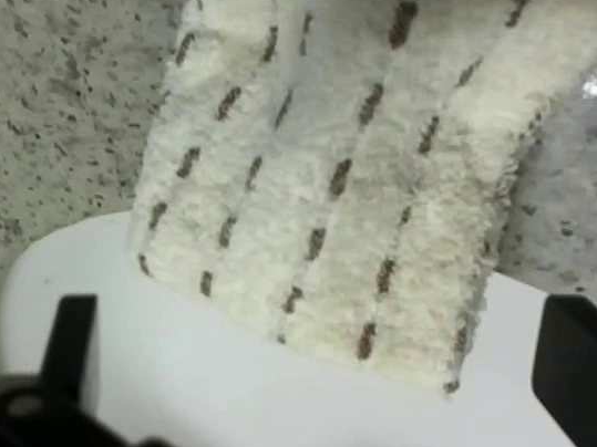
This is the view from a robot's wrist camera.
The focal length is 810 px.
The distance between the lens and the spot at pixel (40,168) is 30.0 cm.
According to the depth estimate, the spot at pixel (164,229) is 23.8 cm from the camera.
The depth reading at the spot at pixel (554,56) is 18.8 cm.
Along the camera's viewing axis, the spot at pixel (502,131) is 20.4 cm out.
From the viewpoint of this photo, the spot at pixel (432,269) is 21.4 cm away.
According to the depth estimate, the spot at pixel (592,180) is 21.3 cm from the camera.
